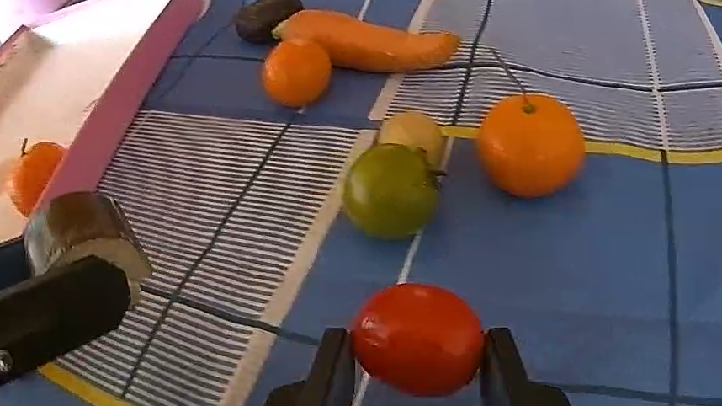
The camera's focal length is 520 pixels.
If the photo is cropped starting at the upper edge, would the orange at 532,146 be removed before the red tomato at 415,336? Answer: yes
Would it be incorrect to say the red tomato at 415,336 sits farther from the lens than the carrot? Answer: yes
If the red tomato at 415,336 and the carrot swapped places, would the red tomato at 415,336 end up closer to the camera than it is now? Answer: no
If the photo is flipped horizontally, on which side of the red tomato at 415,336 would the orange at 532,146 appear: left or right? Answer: left
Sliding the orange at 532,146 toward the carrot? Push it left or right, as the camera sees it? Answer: left
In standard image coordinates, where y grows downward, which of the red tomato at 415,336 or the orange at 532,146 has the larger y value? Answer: the red tomato
